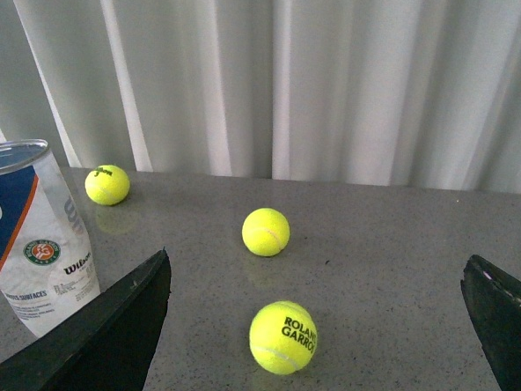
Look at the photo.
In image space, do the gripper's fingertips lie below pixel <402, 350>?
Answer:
no
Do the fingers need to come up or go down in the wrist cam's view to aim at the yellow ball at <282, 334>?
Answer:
down
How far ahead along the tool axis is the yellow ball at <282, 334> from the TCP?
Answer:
about 13.7 cm
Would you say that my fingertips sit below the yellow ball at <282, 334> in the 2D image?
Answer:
no
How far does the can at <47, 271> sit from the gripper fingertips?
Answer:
about 29.6 cm
